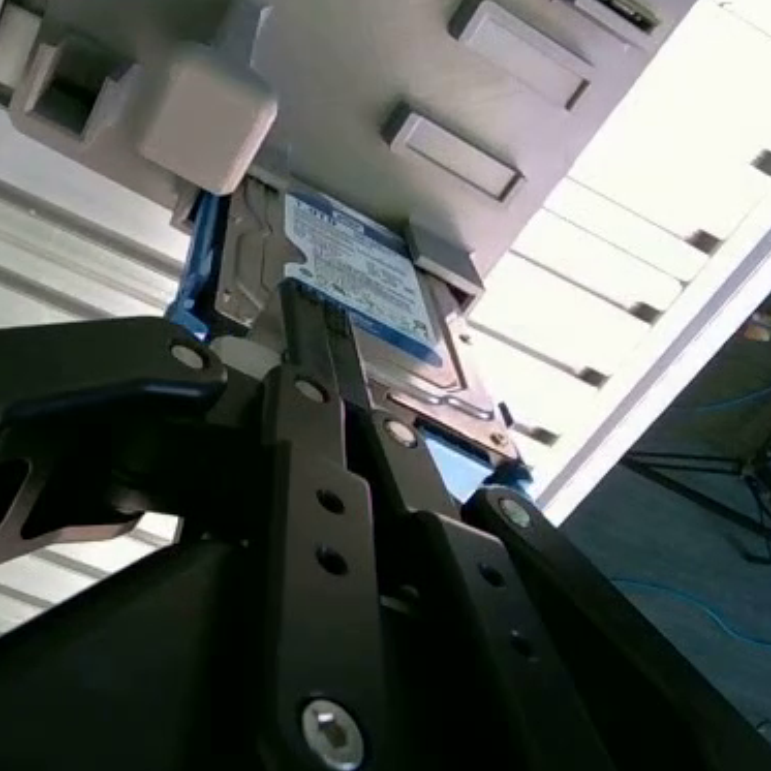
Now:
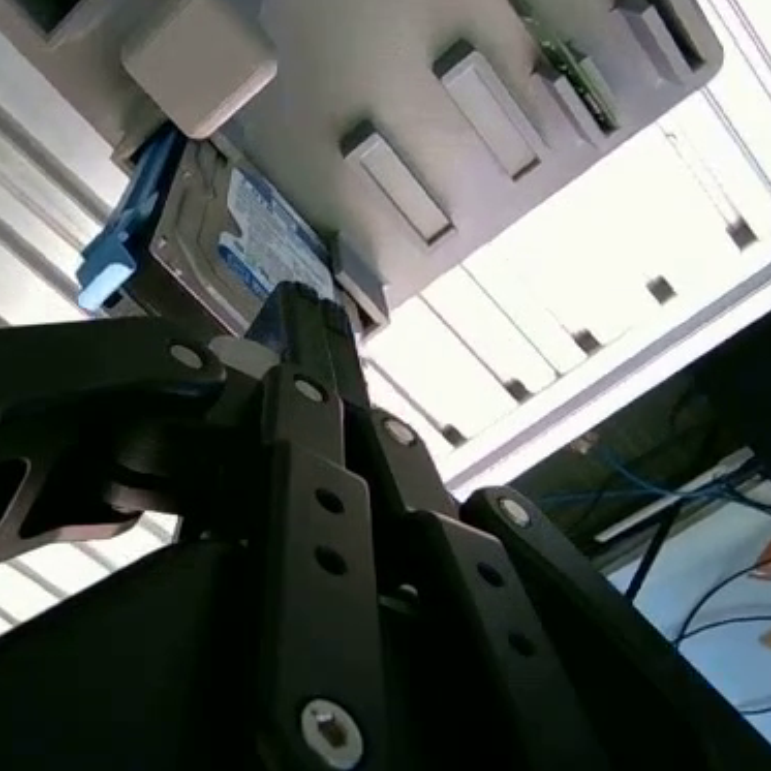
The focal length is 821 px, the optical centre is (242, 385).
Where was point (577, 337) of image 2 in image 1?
[693, 241]
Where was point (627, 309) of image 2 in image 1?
[738, 194]
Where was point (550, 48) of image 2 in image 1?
out of view
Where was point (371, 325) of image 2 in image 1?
[466, 298]
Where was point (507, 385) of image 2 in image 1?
[633, 310]
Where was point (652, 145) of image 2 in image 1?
[709, 22]
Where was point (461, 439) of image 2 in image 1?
[603, 378]
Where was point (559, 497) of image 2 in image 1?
[757, 392]
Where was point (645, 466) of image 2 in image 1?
out of view
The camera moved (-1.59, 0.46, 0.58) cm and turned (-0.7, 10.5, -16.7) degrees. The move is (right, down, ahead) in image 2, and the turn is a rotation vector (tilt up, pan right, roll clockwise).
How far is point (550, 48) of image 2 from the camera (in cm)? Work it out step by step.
In image 1: out of view, so can't triangulate
Depth ~ 30.4 cm
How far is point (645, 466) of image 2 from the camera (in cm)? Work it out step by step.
In image 1: out of view, so can't triangulate
Depth ~ 141.0 cm
